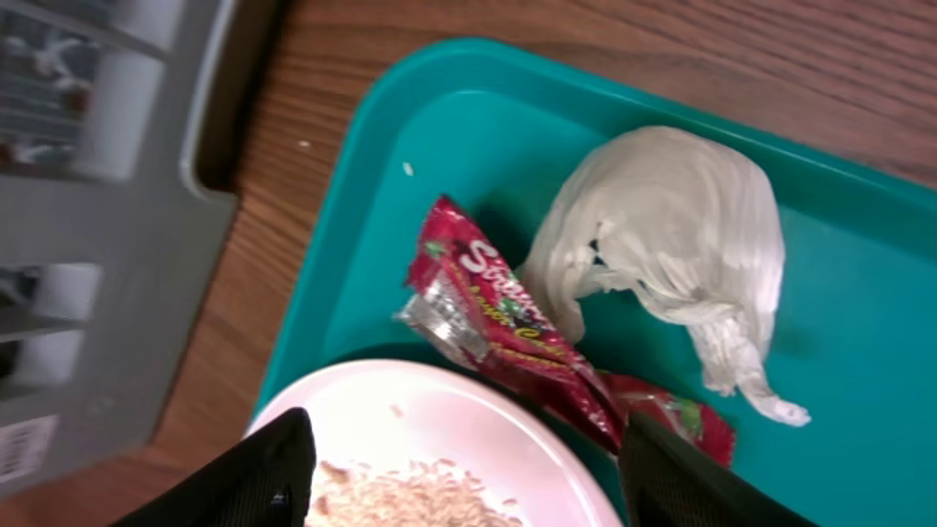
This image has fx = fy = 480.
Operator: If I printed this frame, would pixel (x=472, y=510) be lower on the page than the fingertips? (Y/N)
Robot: Y
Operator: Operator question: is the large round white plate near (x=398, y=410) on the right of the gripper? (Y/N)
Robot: N
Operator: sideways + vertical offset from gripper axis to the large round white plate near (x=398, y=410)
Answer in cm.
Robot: 2.8 centimeters to the left, 6.9 centimeters down
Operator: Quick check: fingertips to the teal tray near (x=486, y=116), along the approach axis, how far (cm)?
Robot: Around 12.1 centimeters
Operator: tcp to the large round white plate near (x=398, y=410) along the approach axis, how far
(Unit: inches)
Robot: Around 3.3 inches
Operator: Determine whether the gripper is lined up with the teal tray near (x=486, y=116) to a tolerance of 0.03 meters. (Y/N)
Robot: N
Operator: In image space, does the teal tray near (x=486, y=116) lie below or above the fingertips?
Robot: Above
